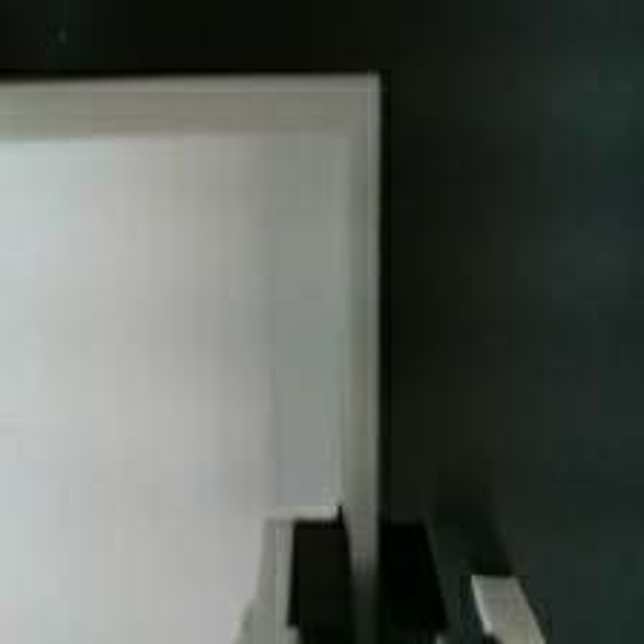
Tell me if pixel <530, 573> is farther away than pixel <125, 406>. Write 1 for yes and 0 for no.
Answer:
1
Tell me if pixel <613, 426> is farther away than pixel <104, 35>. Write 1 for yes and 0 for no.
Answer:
1
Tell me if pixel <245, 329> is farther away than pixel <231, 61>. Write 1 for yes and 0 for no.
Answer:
0
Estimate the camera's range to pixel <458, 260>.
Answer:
19.1 cm
